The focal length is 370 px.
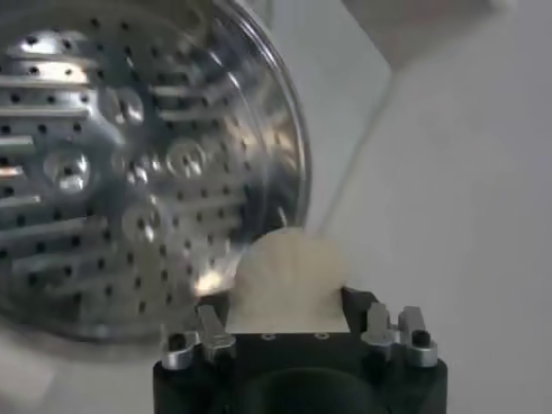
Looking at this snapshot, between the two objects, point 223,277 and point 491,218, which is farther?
point 491,218

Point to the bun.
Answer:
(288, 285)

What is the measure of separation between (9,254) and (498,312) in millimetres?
444

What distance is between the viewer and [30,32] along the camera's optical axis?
0.291 m

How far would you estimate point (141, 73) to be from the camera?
13.41 inches

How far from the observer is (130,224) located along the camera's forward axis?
32.3 centimetres

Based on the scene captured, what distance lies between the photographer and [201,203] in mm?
362

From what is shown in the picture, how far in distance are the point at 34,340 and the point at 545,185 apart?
1.668 feet

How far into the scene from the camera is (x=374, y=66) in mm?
755

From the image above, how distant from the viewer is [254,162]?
1.291 ft

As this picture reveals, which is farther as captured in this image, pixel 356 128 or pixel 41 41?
pixel 356 128

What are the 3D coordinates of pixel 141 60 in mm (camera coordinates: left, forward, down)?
(125, 342, -136)

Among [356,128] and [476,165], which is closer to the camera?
[476,165]

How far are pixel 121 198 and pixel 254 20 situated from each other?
0.196 metres

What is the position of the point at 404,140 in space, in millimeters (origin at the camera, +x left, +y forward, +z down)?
(-220, 642, -115)

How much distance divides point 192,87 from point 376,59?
20.34 inches

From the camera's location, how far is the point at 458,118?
1.907 ft

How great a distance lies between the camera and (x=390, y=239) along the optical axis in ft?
1.750
